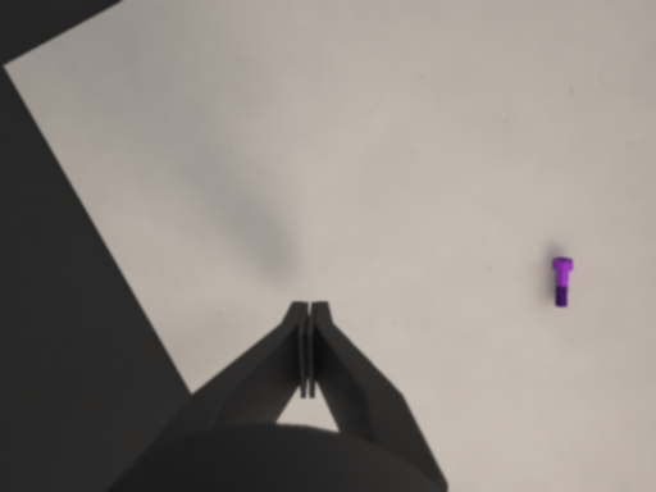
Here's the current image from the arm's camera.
**Question:** quick q: the bolt at x=561, y=279 under 20 inches from the cam?
**Answer:** yes

**Question:** Tell me the distance from the viewpoint to the point at x=201, y=291. (in inches)
**Answer:** Close to 7.3 inches.

**Question:** How far does the camera sit from the point at x=229, y=159? (in inches)
**Answer:** That's 6.7 inches.

**Question:** Now find how far the bolt at x=561, y=279 is from the point at x=21, y=286. (in inches)
**Answer:** approx 9.6 inches

